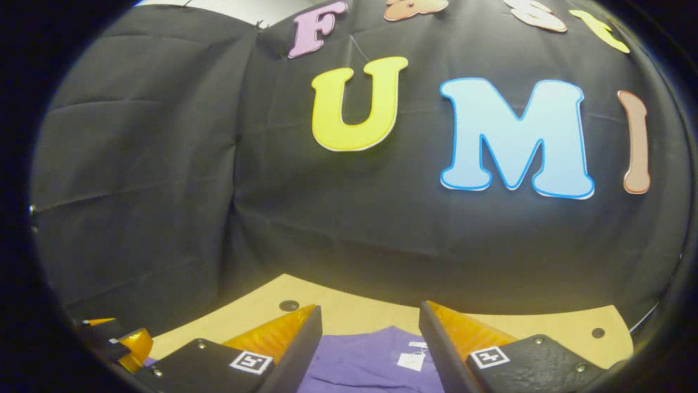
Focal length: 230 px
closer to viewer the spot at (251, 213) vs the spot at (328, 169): The spot at (328, 169)
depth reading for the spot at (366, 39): 0.521 meters
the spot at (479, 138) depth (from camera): 0.391 meters
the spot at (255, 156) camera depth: 0.751 meters
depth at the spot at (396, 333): 0.378 meters
